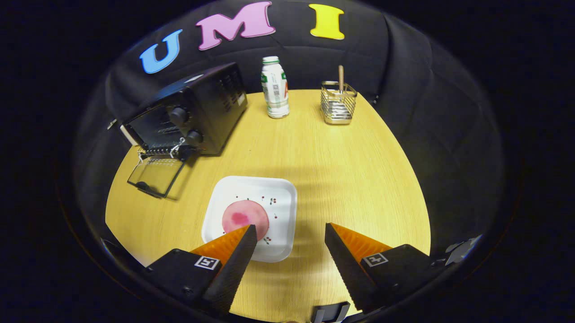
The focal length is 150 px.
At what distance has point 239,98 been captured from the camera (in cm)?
36.3

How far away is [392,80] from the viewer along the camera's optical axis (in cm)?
50.3

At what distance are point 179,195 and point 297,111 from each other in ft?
1.336

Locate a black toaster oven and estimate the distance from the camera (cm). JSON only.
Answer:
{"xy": [193, 112], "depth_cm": 20.6}

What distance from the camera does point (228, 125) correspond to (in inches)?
12.98

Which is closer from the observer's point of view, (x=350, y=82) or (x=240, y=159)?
(x=240, y=159)

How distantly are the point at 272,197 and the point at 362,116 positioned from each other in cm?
36.3

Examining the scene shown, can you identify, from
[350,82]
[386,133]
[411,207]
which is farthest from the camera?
[350,82]

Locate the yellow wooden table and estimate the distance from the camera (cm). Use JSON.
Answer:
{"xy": [341, 170], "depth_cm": 27.0}

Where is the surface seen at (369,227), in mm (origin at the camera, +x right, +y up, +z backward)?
(127, -112, -196)

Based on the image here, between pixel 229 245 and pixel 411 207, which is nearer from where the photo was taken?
pixel 229 245

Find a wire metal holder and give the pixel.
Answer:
(338, 102)

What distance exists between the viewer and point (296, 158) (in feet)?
0.976

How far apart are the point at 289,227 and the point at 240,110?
37.6 centimetres

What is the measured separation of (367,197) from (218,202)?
270 mm

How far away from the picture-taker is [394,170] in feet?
0.845

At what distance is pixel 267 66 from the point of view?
26.4cm

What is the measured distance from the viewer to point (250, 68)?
502 millimetres

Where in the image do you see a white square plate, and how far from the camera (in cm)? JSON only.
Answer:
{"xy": [280, 197], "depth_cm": 24.5}

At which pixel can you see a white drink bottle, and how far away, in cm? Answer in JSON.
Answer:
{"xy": [275, 87], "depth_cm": 31.3}

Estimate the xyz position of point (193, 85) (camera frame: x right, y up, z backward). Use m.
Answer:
(-0.173, 0.166, -0.176)

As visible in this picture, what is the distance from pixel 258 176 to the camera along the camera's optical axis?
277 mm
